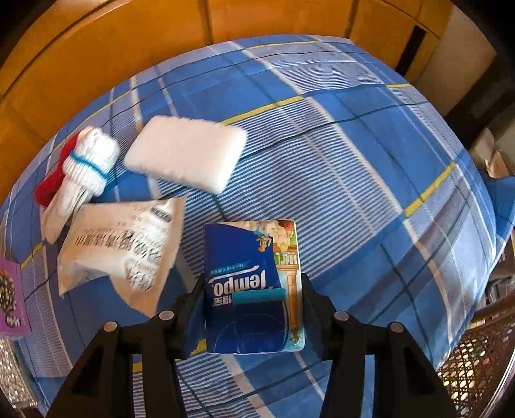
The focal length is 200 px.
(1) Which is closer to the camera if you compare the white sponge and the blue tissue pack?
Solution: The blue tissue pack.
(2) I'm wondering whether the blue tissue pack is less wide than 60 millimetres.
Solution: Yes.
